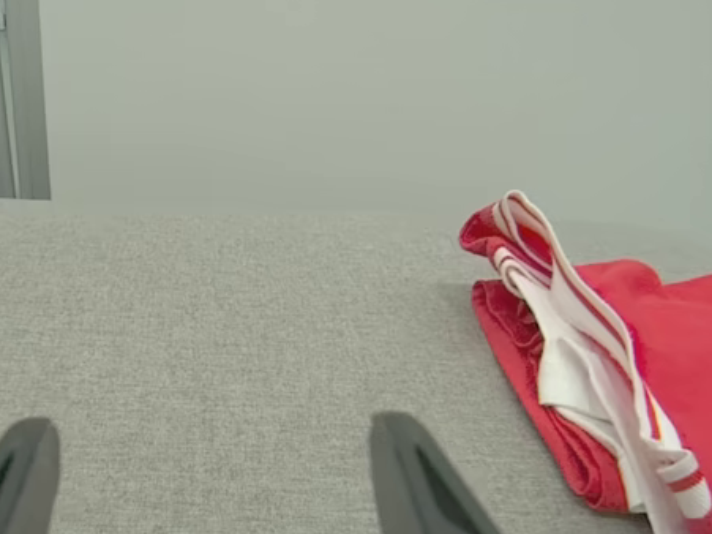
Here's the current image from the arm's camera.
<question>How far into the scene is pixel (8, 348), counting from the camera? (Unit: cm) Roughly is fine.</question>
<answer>29</answer>
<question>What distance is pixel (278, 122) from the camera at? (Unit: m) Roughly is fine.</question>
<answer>0.78</answer>
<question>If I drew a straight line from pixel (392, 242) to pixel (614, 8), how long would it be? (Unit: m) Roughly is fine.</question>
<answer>0.45</answer>
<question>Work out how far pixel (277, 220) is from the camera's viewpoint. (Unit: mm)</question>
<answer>467</answer>
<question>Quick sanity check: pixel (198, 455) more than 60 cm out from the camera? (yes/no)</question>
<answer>no</answer>
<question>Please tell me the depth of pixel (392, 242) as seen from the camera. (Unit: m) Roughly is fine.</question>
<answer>0.46</answer>
